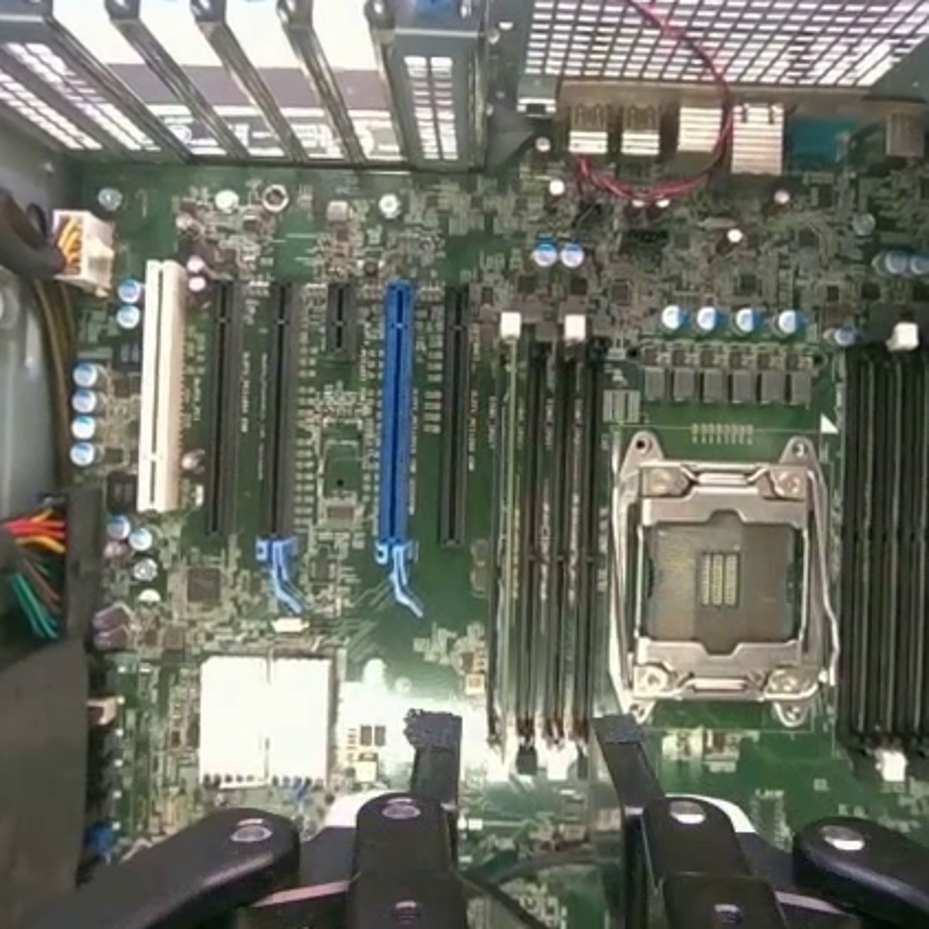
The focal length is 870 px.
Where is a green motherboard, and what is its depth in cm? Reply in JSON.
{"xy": [344, 573], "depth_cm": 30.8}
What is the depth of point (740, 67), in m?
0.264
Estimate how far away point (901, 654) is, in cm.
30.7
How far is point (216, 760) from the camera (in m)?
0.298
